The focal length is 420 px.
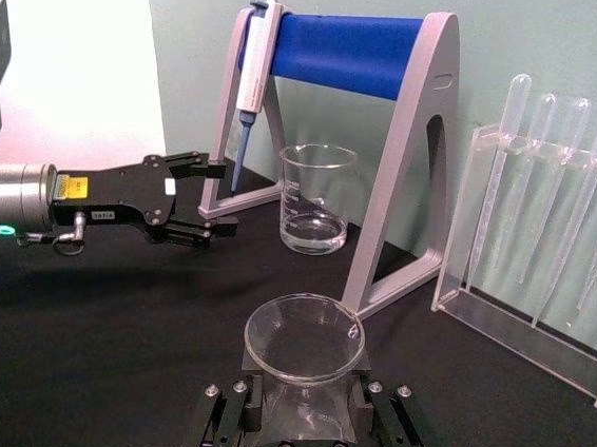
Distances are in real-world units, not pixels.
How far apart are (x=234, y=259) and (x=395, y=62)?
0.28m

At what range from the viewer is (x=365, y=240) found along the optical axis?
0.38m

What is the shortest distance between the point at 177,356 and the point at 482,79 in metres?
0.38

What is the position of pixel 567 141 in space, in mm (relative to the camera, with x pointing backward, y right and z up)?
(-315, 202, 61)

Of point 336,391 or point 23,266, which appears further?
point 23,266

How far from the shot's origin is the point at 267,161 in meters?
0.72

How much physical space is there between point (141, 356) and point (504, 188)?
1.218 ft

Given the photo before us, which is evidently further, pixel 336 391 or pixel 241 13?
pixel 241 13

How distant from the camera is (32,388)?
0.31 metres

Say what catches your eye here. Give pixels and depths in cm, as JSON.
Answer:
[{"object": "pipette", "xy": [254, 71], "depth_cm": 46.9}]

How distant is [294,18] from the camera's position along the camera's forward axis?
450 mm

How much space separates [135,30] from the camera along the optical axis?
0.90 meters

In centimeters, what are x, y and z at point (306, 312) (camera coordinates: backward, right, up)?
(-16.6, 0.3, -3.6)

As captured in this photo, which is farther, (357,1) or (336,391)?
(357,1)

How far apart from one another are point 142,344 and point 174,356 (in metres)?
0.03

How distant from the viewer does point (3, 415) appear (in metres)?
0.29

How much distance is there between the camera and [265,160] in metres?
0.73

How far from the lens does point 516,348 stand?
37.6cm
